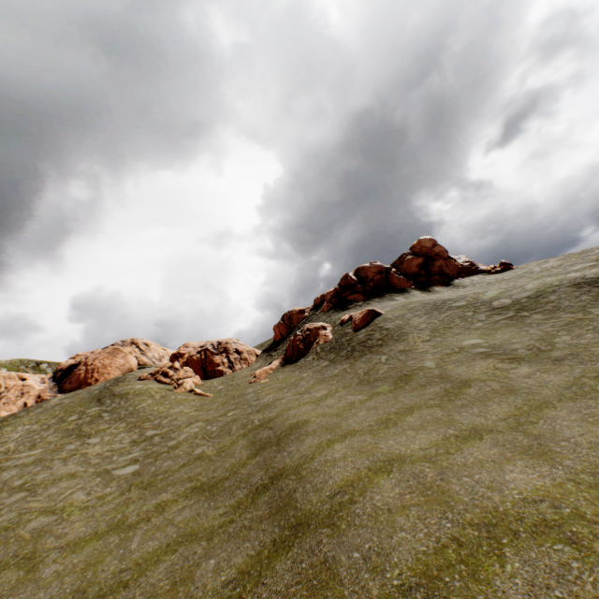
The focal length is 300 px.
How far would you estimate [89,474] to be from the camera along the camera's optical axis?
16406 millimetres

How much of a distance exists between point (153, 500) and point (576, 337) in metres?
20.2

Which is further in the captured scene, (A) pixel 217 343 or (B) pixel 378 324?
(A) pixel 217 343

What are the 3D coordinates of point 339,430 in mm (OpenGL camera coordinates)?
(1592, -5262, -11984)

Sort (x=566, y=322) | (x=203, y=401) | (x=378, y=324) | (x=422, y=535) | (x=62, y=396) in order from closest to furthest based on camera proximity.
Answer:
(x=422, y=535) < (x=566, y=322) < (x=378, y=324) < (x=203, y=401) < (x=62, y=396)

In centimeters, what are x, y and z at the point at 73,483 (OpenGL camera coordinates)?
(-1181, -961, -1565)

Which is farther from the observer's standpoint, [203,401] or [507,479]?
[203,401]

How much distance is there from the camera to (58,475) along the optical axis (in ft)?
54.5

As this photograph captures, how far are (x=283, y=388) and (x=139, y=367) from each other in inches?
1572

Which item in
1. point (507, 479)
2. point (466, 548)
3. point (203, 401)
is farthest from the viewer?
point (203, 401)

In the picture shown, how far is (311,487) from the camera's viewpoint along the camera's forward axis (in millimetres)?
8719

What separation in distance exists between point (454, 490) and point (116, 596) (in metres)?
9.11

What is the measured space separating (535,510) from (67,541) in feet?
49.5

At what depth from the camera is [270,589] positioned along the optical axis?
19.9ft

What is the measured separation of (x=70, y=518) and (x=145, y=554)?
6.22 meters

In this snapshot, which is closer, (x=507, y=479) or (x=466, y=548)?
(x=466, y=548)

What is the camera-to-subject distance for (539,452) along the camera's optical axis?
294 inches

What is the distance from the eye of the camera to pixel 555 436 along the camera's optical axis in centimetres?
797

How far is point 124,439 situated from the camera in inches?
814

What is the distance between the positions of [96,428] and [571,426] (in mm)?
28031

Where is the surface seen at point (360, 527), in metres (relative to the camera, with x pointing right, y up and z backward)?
(1.32, -4.90, -6.45)

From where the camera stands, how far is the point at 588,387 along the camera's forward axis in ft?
33.1

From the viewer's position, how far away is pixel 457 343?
17.8 meters
